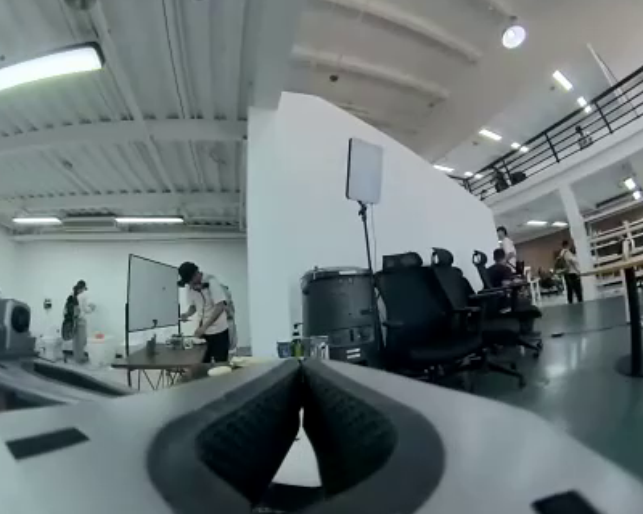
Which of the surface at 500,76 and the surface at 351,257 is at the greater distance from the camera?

The surface at 500,76.

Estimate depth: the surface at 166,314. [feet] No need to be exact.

11 feet.

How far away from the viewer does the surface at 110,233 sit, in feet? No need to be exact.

13 feet.

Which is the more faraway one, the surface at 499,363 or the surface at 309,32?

The surface at 309,32.

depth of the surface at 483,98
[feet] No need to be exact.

16 feet.

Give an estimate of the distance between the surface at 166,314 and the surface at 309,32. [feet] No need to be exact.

19 feet.

